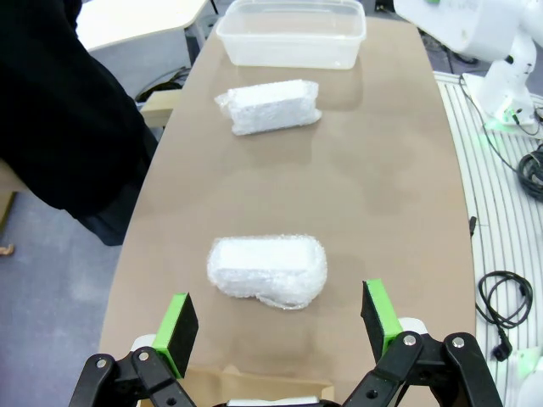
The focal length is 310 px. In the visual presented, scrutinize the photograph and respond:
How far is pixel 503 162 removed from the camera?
26.17 inches

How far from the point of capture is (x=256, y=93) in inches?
20.70

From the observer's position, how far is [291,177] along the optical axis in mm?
533

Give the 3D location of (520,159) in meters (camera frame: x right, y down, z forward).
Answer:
(0.671, -0.134, 0.651)

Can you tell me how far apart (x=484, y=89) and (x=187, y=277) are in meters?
0.905

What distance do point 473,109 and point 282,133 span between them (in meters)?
0.615

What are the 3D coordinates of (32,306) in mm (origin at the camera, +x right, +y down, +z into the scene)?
(-1510, 607, 1418)

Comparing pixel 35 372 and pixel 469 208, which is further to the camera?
pixel 35 372

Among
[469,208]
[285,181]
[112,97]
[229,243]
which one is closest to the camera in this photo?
[229,243]

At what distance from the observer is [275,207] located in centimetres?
51.1

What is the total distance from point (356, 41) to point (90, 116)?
565 mm

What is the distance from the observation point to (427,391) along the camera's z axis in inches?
13.96

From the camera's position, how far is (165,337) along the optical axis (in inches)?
4.30

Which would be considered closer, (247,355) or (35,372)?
(247,355)

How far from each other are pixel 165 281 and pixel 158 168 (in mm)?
228

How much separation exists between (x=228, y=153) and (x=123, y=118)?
0.944ft

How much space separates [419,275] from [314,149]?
28.6cm

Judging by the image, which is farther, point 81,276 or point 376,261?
point 81,276

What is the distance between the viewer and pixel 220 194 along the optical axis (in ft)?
1.738

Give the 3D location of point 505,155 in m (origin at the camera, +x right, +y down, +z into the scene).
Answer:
(0.625, -0.145, 0.670)

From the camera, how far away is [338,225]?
48.7 centimetres

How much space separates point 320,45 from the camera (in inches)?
22.89

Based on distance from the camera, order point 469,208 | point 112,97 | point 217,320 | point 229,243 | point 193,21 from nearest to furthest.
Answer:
point 229,243, point 217,320, point 112,97, point 469,208, point 193,21
